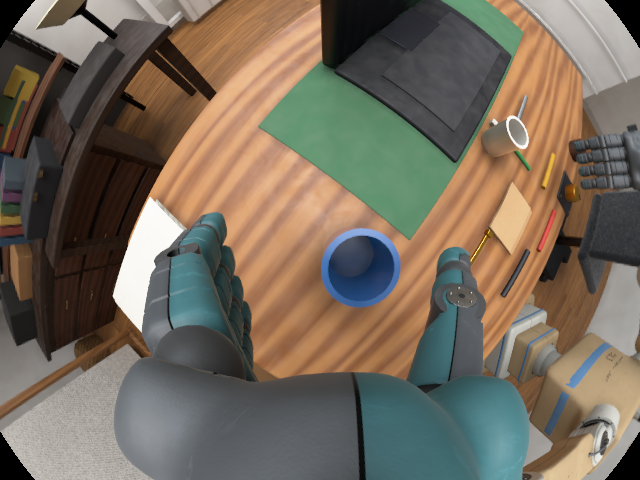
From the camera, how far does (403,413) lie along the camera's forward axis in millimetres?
22

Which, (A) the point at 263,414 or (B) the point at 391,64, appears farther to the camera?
(B) the point at 391,64

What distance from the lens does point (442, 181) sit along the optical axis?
0.370m

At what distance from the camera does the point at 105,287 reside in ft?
3.204

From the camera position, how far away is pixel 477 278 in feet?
1.276

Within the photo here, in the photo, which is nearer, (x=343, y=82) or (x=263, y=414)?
(x=263, y=414)

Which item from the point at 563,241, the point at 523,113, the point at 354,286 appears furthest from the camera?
the point at 563,241

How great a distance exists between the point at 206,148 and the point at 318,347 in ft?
1.482

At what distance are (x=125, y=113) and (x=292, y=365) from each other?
204.3 cm

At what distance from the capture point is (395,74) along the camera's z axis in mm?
339

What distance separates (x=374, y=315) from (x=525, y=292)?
1.370 ft

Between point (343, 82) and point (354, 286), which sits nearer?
point (354, 286)

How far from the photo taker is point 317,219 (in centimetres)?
38.7

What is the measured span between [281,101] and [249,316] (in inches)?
14.78

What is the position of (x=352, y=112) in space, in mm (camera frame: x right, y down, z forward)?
(60, -234, 364)

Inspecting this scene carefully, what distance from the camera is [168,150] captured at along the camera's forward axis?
3.637 feet

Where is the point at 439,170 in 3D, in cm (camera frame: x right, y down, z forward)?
(22.5, -13.1, 36.9)

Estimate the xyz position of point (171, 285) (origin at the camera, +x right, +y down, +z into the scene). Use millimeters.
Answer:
(-50, 15, 63)

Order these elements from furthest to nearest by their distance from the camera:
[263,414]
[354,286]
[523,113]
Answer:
[523,113] → [354,286] → [263,414]

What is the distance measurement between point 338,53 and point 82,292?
164.2 centimetres

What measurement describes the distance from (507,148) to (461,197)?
14.6 centimetres

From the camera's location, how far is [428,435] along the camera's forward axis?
18 millimetres

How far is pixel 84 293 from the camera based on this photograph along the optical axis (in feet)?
2.572
